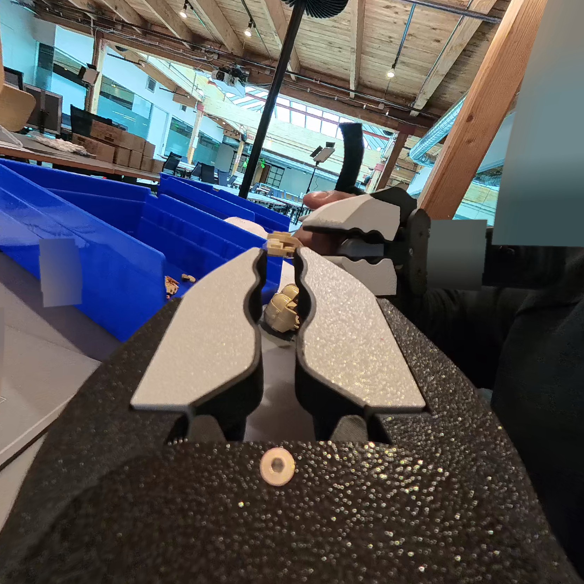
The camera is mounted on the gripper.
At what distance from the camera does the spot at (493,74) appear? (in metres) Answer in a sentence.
Looking through the camera, the spot at (493,74) is about 1.334 metres away.

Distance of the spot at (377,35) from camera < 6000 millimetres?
Yes.

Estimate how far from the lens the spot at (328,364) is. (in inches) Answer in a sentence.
In camera coordinates, the spot at (328,364) has a depth of 2.9 inches.

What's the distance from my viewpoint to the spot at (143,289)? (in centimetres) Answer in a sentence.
Along the camera's viewing axis, the spot at (143,289) is 21.7 centimetres out.

